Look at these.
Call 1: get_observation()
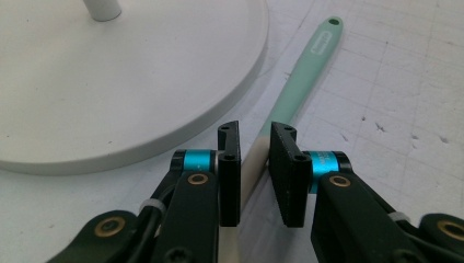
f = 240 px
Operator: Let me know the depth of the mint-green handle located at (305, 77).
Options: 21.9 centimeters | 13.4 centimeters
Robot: 13.4 centimeters
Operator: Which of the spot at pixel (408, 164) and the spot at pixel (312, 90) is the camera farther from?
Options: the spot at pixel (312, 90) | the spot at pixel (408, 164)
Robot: the spot at pixel (312, 90)
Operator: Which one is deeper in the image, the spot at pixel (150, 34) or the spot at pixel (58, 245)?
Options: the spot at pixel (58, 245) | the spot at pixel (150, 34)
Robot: the spot at pixel (150, 34)
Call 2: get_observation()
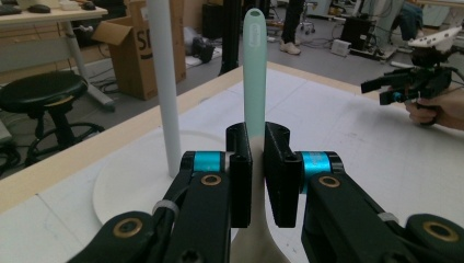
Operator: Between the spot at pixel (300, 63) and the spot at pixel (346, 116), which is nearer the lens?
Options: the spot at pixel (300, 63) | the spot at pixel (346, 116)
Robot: the spot at pixel (346, 116)
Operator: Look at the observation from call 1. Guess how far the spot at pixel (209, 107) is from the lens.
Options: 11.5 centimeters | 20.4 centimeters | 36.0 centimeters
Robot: 11.5 centimeters
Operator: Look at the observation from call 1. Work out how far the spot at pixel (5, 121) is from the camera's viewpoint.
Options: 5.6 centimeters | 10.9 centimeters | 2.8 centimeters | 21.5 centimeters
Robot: 10.9 centimeters
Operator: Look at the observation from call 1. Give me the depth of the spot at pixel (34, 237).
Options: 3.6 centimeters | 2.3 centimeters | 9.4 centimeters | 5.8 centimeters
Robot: 9.4 centimeters
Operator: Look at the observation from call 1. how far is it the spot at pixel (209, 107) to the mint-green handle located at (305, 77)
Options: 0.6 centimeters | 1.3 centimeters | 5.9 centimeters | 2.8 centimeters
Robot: 5.9 centimeters
